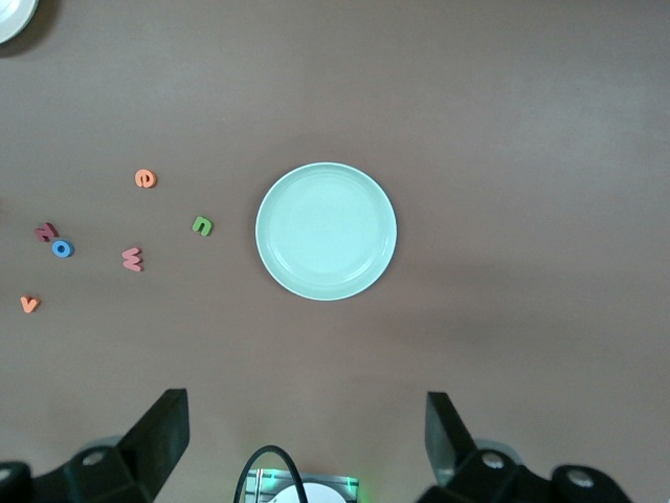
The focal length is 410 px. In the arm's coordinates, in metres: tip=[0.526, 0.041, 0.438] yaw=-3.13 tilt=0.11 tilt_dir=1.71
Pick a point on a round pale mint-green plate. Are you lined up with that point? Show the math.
Round pale mint-green plate: pixel (327, 233)
Where the gripper would land: (322, 228)
Offset right in the picture ≈ 0.007 m
Offset up in the picture ≈ -0.008 m
Picture right, in the arm's axes = (cos(yaw), sin(yaw)) = (cos(-3.13), sin(-3.13)) = (-1.000, -0.012)
Picture up, in the arm's axes = (-sin(yaw), cos(yaw)) = (0.012, -1.000)
Move = offset right · picture right + offset up · picture up = 0.007 · (-1.000, -0.012) + (-0.008) · (0.012, -1.000) = (-0.007, 0.008) m
Goal = tip + move = (0.526, 0.041) + (-0.007, 0.008) = (0.519, 0.049) m
Distance to move = √((-0.007)² + 0.008²) = 0.011 m
Lined up (within 0.02 m)? 0.011 < 0.02, so yes
